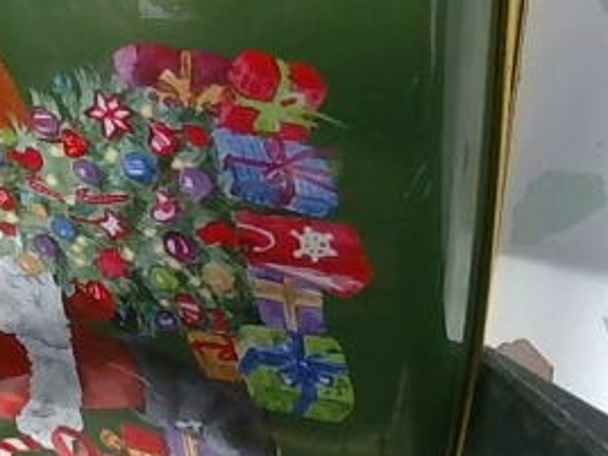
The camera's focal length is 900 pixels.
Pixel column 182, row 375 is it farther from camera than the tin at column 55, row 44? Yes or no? yes
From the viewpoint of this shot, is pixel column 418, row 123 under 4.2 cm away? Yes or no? no
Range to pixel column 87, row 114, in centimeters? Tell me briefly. In this image, the depth of pixel column 87, row 114 is roughly 10.8 cm.
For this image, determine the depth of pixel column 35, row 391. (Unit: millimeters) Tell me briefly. Along the camera's viewing axis, pixel column 35, row 391 is 143 mm out.
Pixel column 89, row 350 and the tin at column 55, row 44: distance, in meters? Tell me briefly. Between pixel column 89, row 350 and the tin at column 55, row 44, the distance is 0.050 m.
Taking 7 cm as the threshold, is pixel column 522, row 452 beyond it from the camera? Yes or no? yes
